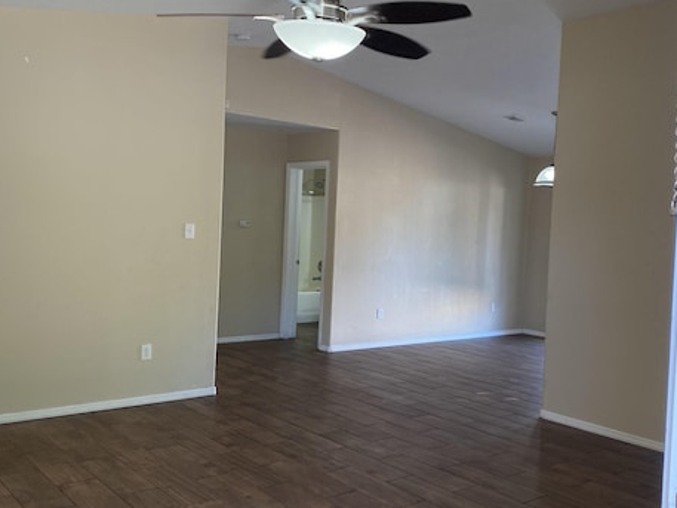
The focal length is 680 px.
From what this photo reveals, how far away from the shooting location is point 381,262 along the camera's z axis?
309 inches

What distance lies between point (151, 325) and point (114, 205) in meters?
0.95

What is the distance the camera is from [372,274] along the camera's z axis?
7.76 meters

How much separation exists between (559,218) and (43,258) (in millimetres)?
3699

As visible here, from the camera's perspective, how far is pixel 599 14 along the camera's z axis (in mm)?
4701

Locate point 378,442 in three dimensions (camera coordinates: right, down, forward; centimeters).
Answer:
(27, 125, 448)

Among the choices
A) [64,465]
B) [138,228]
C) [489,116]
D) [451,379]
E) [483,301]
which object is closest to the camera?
[64,465]

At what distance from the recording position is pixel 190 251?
5.37m

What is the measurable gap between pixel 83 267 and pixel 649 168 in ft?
13.1

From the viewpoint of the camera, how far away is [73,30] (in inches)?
187

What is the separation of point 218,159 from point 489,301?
200 inches

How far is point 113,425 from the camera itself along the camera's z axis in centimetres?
467

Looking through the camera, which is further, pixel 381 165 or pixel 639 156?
pixel 381 165

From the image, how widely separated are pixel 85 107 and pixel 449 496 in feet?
11.6

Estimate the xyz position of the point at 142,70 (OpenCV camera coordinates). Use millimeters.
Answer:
(-1440, -1357, 5051)

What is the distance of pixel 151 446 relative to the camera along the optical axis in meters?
4.28

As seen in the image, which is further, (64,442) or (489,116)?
(489,116)

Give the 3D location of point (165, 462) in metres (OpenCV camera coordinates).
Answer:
(-1.01, 1.22, 4.01)

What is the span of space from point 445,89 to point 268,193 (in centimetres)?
242

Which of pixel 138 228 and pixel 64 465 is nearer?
pixel 64 465

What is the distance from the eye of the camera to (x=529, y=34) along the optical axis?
5.20 meters

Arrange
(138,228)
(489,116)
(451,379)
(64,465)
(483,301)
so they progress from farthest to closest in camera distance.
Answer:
1. (483,301)
2. (489,116)
3. (451,379)
4. (138,228)
5. (64,465)

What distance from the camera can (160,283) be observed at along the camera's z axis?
17.2 ft
